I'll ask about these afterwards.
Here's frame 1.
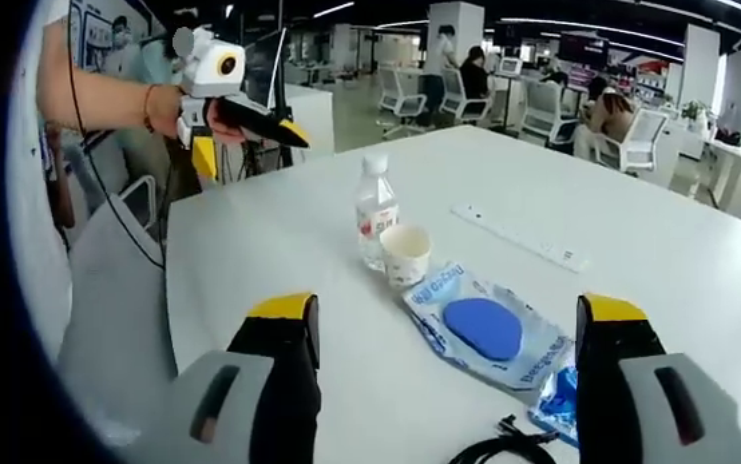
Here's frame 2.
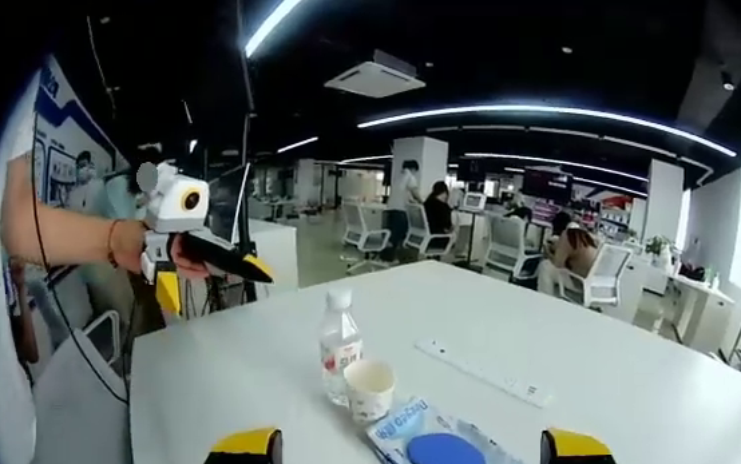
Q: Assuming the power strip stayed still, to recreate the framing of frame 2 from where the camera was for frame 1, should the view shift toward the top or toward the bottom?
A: toward the top
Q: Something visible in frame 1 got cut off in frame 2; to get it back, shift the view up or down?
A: down
